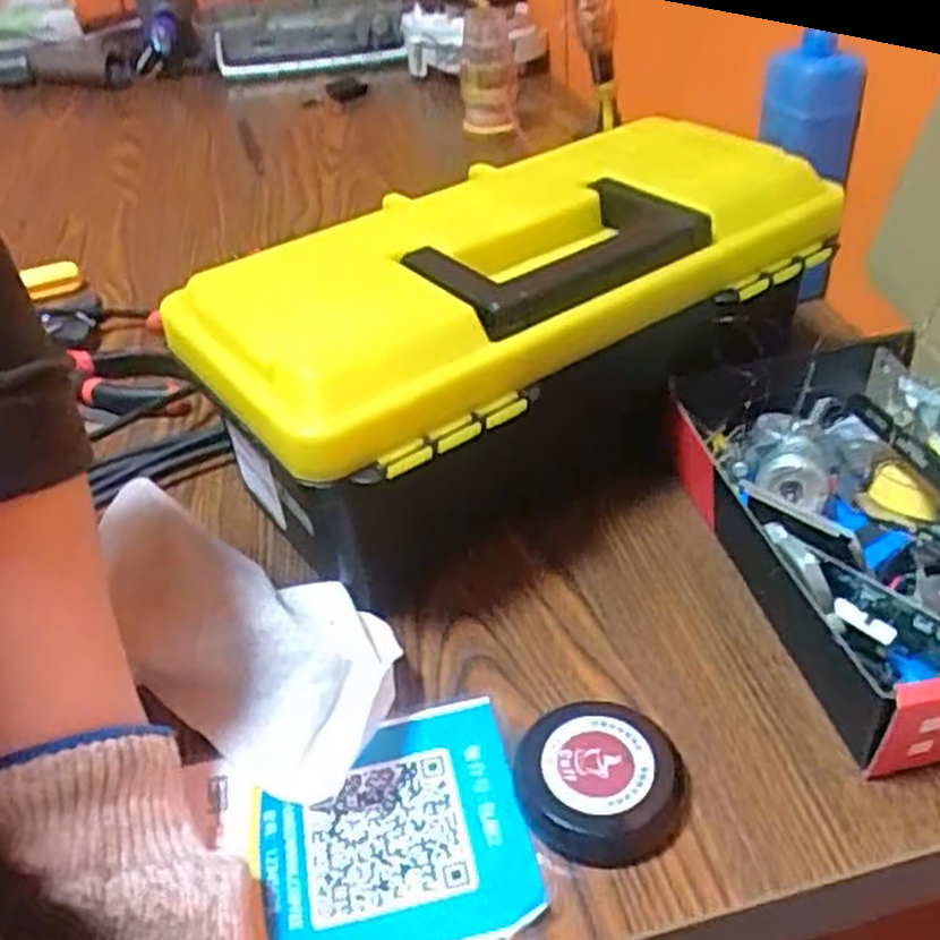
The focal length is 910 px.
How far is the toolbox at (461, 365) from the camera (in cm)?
42.7
